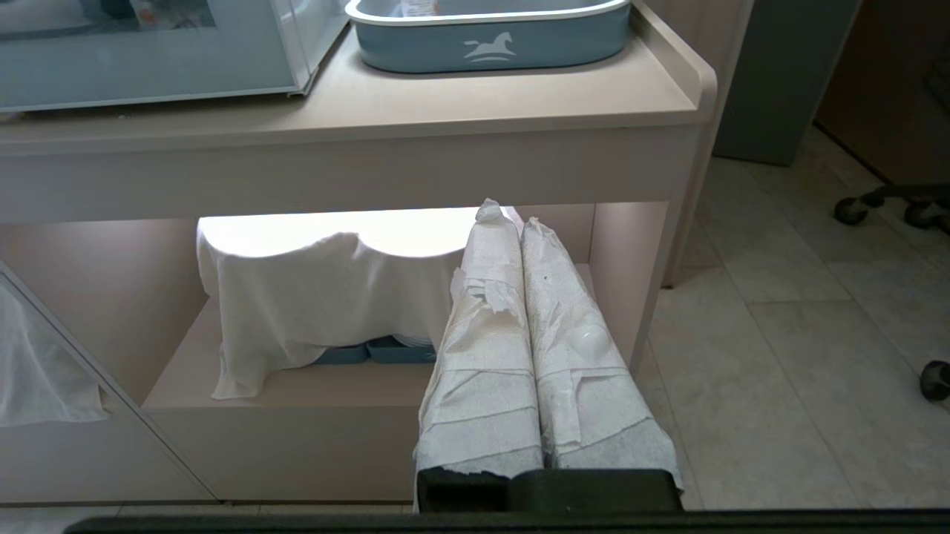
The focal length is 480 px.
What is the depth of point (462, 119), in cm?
45.9
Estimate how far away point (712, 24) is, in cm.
102.4
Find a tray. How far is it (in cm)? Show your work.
Pixel: (489, 48)
Opposite edges: (358, 36), (628, 36)
Size in the image = 628 − 358 = 270 px
Physical size ≈ 31.4 cm
Distance = focal length × physical size ÷ size in the image = 480 × 31.4 ÷ 270 = 55.8 cm
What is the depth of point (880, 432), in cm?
114.5
